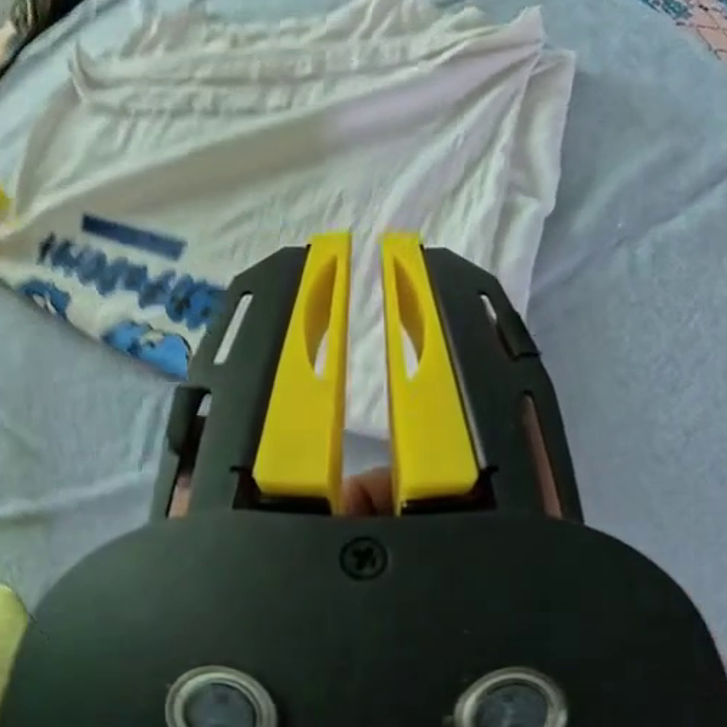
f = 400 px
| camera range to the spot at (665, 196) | 23.8 cm |
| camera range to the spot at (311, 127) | 30.2 cm |
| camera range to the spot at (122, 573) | 5.1 cm |
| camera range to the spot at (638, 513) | 21.6 cm |
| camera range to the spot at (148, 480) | 28.7 cm |
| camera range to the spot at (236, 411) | 7.5 cm |
